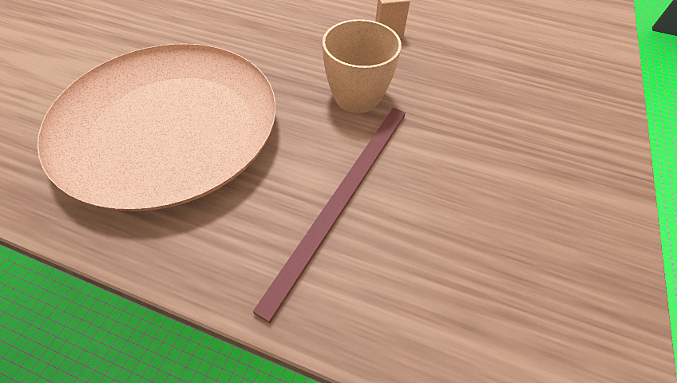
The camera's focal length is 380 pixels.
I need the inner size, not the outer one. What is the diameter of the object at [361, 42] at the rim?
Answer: 7.2 centimeters
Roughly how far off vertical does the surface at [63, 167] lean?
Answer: 51 degrees
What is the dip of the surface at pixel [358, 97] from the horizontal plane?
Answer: 78 degrees
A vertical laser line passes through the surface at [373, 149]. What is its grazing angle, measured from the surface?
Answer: 90 degrees
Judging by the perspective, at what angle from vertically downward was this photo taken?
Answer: 34 degrees
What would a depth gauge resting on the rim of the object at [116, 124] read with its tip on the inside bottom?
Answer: 2.5 centimeters
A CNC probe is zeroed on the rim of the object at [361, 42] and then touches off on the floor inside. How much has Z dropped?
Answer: 6.8 centimeters
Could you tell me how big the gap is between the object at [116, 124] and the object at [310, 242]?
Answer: 7.7 centimeters
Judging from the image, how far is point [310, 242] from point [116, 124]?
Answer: 24.5 centimeters
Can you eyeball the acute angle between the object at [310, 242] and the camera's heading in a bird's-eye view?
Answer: 27 degrees
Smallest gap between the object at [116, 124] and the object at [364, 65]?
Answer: 5.7 centimeters
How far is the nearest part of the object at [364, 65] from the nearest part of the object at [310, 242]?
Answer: 1.6 centimeters
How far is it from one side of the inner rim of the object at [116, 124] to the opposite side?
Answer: 21.6 centimeters
